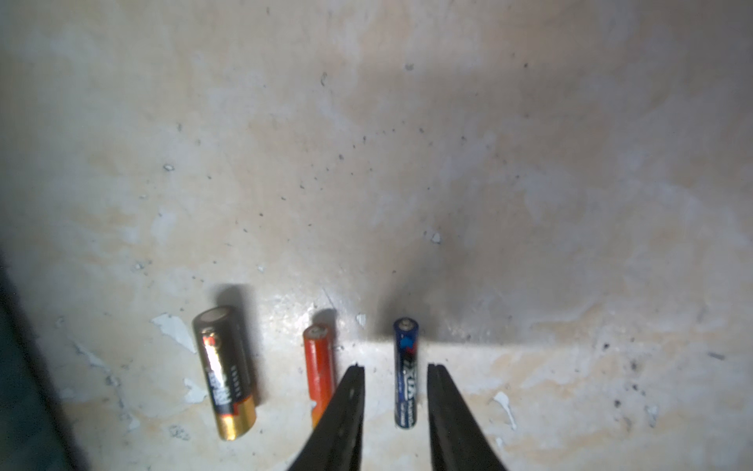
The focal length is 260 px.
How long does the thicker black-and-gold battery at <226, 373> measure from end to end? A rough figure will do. Approximately 49 millimetres
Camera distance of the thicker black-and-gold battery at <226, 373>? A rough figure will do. Approximately 99 millimetres
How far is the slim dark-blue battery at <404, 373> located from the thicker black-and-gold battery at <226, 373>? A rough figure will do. Approximately 67 millimetres
